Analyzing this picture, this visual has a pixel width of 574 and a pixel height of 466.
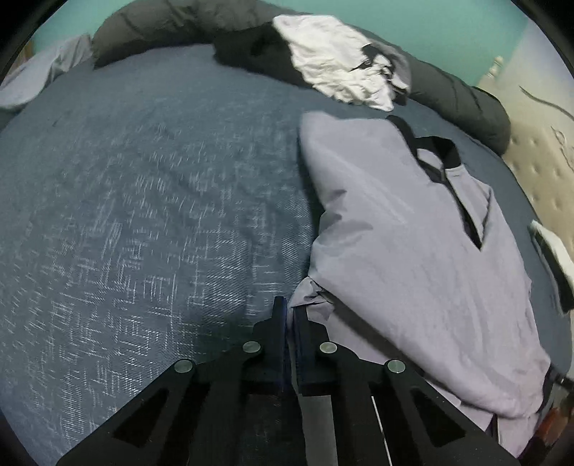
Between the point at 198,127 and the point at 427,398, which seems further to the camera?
the point at 198,127

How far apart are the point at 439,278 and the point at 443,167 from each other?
25.0 cm

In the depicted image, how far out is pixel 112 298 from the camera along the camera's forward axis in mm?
107

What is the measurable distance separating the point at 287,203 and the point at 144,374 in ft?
0.530

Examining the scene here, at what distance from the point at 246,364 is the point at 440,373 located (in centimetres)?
16.1

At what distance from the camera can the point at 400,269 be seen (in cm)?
14.6

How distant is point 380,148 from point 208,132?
197 mm

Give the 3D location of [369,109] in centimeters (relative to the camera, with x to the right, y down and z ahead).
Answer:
(17.2, -28.5, 38.5)

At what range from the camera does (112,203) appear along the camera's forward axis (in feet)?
0.452

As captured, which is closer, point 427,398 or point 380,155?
point 427,398

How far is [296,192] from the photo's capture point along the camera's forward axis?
18.8 cm

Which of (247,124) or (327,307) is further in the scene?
(247,124)

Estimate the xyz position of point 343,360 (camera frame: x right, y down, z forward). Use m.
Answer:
(0.020, 0.041, 0.069)

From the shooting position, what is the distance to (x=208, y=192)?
0.166m

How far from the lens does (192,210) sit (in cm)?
15.4

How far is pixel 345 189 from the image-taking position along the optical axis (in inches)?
6.63

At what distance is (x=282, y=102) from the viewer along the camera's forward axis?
11.11 inches

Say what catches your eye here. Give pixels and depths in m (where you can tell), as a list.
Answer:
- blue bed cover (143, 200): 0.147 m
- dark grey rolled duvet (462, 96)
- light lavender jacket (405, 229): 0.165 m
